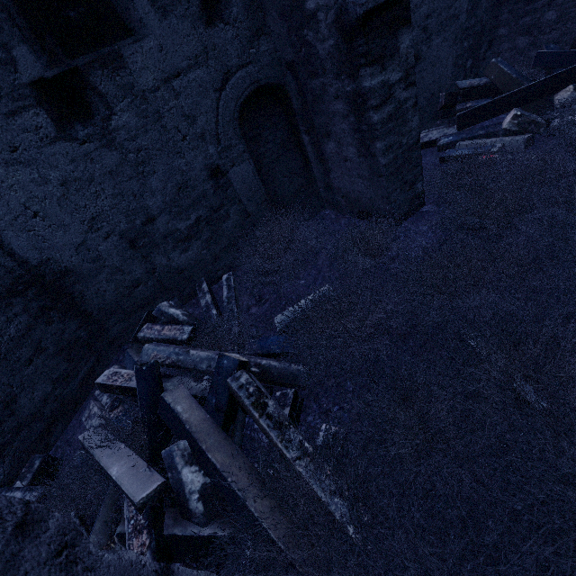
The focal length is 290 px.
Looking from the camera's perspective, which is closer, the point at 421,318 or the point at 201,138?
the point at 421,318

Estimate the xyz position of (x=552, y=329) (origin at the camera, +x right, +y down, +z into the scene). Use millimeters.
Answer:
(1619, 257, 1766)

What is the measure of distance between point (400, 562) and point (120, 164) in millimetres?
4028

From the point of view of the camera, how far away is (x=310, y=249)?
3715 millimetres

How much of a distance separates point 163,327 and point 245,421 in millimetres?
1532

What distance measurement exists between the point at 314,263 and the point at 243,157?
67.2 inches

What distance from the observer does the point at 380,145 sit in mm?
3061

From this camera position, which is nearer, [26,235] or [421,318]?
[421,318]

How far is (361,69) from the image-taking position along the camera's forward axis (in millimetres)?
2703

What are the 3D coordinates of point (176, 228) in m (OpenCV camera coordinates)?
(-1.46, -0.79, 3.78)

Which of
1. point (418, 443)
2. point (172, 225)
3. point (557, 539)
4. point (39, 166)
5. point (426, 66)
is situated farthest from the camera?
point (426, 66)

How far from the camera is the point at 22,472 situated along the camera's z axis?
8.93ft

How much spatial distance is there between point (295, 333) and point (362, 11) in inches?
109

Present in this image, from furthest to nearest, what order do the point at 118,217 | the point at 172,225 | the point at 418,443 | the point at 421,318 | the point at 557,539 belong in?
1. the point at 172,225
2. the point at 118,217
3. the point at 421,318
4. the point at 418,443
5. the point at 557,539

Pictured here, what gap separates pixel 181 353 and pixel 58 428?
1810 mm

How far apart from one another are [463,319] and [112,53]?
403 cm

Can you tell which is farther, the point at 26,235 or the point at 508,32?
the point at 508,32

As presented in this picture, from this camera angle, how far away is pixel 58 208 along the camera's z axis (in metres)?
3.11

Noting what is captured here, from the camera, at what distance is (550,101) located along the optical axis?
422 cm

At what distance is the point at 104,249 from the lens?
3469 millimetres

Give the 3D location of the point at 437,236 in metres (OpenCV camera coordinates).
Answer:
(1.71, -0.59, 3.29)

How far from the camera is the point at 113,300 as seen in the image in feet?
12.3

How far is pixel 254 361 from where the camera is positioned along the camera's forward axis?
8.44 ft
